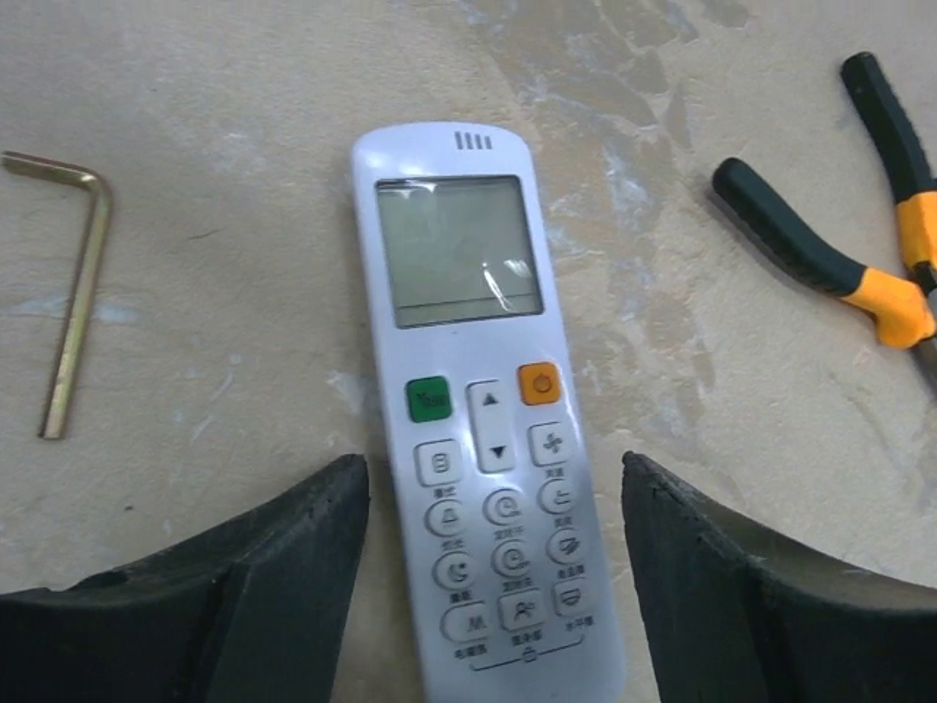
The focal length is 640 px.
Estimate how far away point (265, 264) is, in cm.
15.6
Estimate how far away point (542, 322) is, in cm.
15.5
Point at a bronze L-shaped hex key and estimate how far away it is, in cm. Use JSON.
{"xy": [35, 167], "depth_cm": 13.9}
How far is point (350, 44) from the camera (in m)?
0.175
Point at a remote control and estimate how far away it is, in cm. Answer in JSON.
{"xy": [510, 577], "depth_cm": 14.1}
